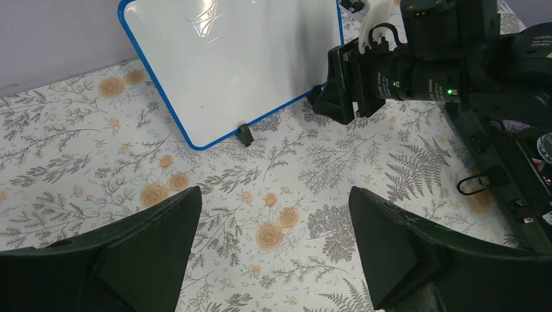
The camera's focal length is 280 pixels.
**Question:** Looking at this photo, what's the depth of the spot at pixel 460,244? [inches] Format: JSON
**Answer:** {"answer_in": 2.8}

**Question:** Depth estimate for the whiteboard located at 228,65, please. [inches] Format: JSON
**Answer:** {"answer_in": 15.2}

**Question:** In three-dimensional space, how far apart are the whiteboard located at 228,65 and the spot at pixel 254,179? [inches] Format: JSON
**Answer:** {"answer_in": 6.9}

